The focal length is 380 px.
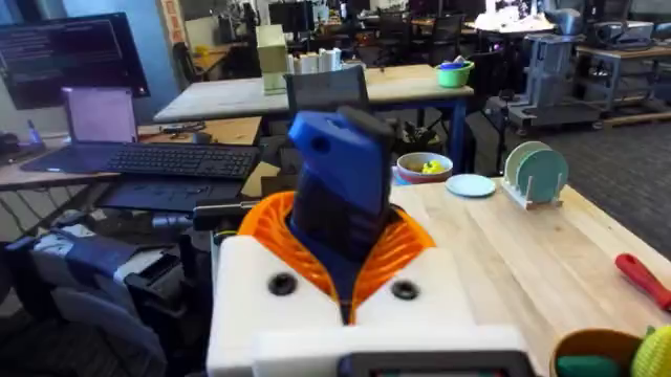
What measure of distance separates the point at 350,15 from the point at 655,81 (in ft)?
11.305

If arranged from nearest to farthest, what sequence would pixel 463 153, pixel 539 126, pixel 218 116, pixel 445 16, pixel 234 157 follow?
pixel 234 157 < pixel 218 116 < pixel 463 153 < pixel 539 126 < pixel 445 16

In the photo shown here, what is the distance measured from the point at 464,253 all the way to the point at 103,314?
57.4cm

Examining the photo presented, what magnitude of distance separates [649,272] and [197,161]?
1.046 metres

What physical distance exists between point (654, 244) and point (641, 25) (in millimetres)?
2824

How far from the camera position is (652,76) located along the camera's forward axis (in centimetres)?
395.8

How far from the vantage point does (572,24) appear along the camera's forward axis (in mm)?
3796

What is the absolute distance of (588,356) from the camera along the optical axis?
15.88 inches

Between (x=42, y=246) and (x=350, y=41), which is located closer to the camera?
(x=42, y=246)

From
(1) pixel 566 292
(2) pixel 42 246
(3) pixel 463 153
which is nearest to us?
(2) pixel 42 246

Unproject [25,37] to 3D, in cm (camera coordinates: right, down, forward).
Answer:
(-133.5, -62.1, 162.6)

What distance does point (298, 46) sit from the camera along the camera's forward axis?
4551 millimetres

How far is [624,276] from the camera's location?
0.629m

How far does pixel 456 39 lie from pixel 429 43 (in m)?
0.322

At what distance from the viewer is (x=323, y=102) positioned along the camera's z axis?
2066mm

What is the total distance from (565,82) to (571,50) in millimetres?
486

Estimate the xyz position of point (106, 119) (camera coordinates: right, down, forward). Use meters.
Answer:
(-0.996, -0.270, 1.633)

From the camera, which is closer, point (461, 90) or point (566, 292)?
point (566, 292)

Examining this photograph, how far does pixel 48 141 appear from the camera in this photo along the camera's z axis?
1.769 metres

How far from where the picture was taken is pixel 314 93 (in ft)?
6.801

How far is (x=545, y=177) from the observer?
825 millimetres

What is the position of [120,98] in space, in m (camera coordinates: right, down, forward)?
(-0.916, -0.351, 1.595)
